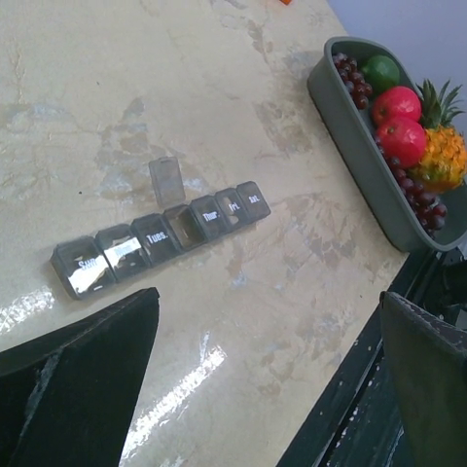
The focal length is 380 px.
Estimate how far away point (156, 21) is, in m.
0.413
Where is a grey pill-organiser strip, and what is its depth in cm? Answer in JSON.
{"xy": [89, 263], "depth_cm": 25.5}
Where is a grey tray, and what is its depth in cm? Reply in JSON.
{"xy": [350, 125], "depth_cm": 51.7}
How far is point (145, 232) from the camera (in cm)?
29.0
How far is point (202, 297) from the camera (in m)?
0.328
